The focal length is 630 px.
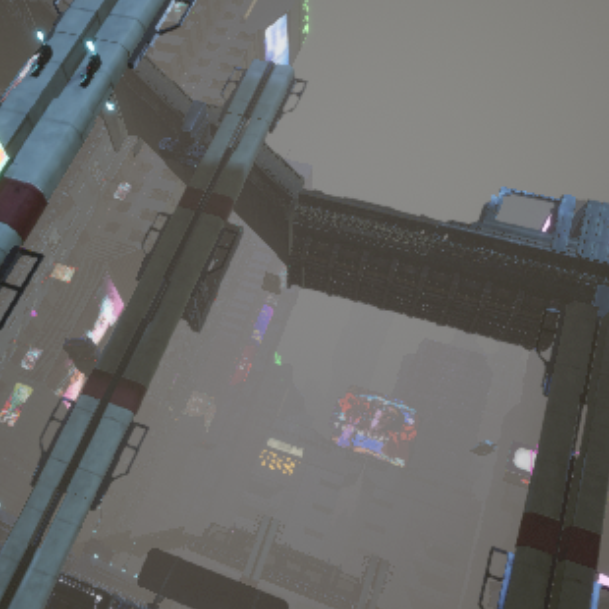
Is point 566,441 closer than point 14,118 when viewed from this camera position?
No

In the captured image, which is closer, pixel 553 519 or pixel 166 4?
pixel 166 4

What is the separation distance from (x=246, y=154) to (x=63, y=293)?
43.8 metres

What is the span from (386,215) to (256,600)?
63.7ft

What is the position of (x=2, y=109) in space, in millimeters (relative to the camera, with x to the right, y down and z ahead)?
(-7029, -4460, 14226)

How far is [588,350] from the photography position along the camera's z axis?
75.3 ft

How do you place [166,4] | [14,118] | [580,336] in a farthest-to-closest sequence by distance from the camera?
[580,336] → [166,4] → [14,118]

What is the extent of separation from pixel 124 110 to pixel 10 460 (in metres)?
38.4

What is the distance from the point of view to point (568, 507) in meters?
20.7

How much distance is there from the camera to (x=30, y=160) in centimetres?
1343

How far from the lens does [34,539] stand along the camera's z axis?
1928 cm

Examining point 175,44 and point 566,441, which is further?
point 175,44

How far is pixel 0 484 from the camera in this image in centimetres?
5659

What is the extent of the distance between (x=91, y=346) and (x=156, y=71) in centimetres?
1527

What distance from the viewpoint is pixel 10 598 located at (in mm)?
18359

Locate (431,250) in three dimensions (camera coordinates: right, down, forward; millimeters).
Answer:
(5053, -2084, 27541)

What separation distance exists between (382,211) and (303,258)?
389cm

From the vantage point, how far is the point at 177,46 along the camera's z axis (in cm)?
7827

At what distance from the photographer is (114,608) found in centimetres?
2726

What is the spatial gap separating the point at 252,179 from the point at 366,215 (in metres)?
5.58

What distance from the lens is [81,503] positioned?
20.0 m

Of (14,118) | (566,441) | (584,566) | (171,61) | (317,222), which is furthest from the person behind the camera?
(171,61)

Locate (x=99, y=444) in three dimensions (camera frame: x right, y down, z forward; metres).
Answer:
(-7.33, 5.01, 21.08)
